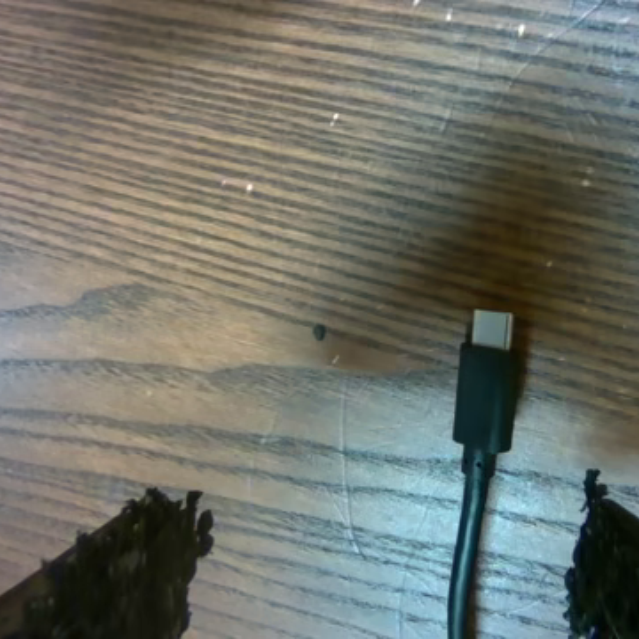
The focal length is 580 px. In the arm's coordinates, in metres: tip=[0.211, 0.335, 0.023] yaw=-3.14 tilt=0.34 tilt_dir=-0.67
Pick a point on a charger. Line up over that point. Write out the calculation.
Charger: pixel (485, 400)
Going straight down, the gripper lands at: (431, 445)
Error right in the picture ≈ 0.013 m
Error up in the picture ≈ 0.015 m
Picture right, in the arm's axes = (cos(yaw), sin(yaw)) = (cos(-3.14), sin(-3.14)) = (-1.000, -0.002)
Picture up, in the arm's axes = (-sin(yaw), cos(yaw)) = (0.002, -1.000)
Move = error right * picture right + error up * picture up = 0.013 * (-1.000, -0.002) + 0.015 * (0.002, -1.000) = (-0.013, -0.015) m
Goal = tip + move = (0.211, 0.335) + (-0.013, -0.015) = (0.198, 0.320) m
Length of the move = sqrt((-0.013)^2 + (-0.015)^2) = 0.01985 m
Lined up before moving (within 0.02 m)? 0.01985 < 0.02, so yes
